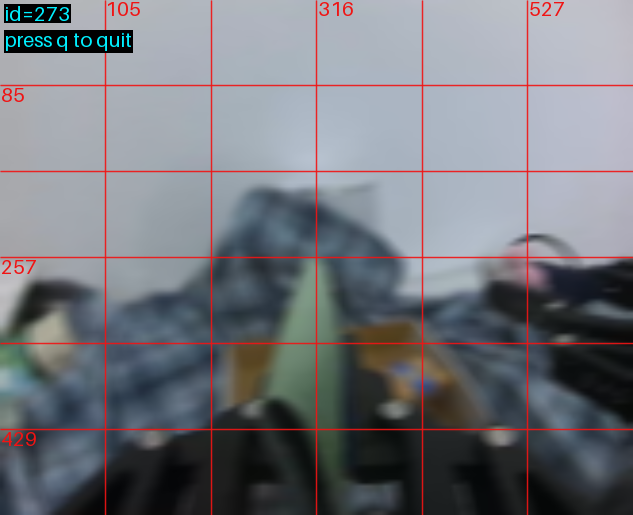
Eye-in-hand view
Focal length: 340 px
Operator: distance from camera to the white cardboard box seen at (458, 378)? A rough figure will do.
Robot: 0.32 m
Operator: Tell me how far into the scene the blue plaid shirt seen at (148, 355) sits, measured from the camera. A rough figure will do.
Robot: 0.34 m
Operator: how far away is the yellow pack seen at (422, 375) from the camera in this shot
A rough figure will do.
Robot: 0.33 m
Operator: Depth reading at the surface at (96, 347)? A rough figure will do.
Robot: 0.34 m
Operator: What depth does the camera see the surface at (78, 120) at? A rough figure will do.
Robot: 0.38 m
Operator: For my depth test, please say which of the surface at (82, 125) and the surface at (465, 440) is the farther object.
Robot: The surface at (82, 125)
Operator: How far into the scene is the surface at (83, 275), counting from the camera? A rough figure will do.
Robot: 0.47 m
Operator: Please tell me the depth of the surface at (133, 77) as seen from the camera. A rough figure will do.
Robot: 0.38 m
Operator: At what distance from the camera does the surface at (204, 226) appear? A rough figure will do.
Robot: 0.50 m
